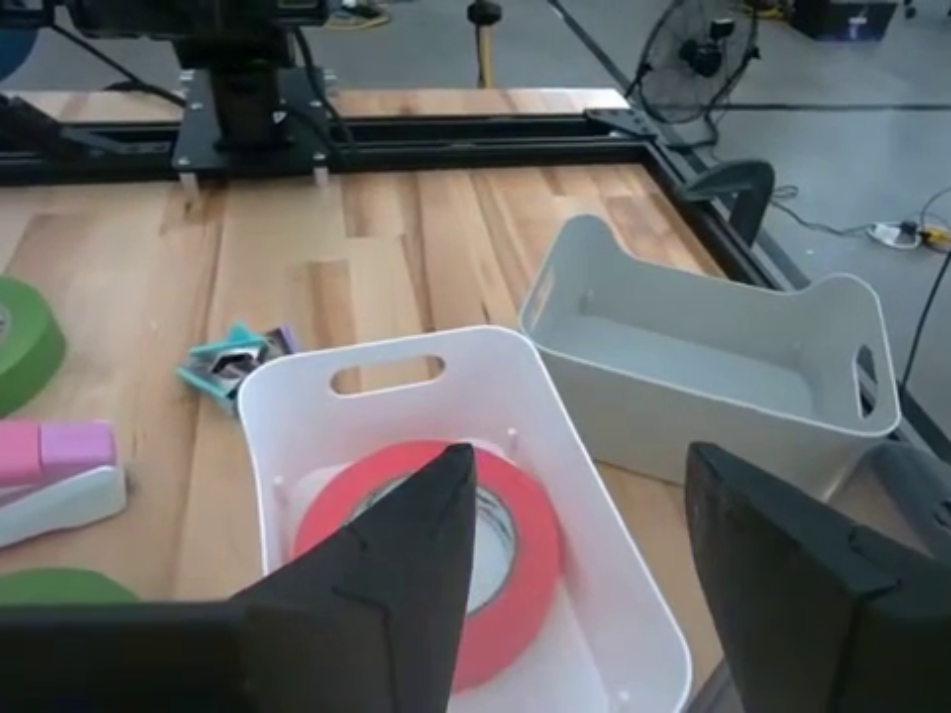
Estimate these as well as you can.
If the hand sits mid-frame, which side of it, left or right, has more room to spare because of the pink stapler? Right
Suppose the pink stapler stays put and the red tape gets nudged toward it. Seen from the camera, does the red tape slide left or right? Left
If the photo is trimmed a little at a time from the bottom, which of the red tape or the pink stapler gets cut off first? The red tape
